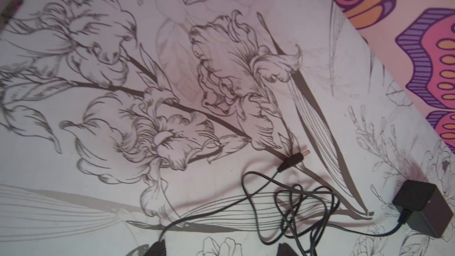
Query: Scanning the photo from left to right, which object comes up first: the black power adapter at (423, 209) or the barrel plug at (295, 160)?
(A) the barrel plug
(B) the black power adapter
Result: A
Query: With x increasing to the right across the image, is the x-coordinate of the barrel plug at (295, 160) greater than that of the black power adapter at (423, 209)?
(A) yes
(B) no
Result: B
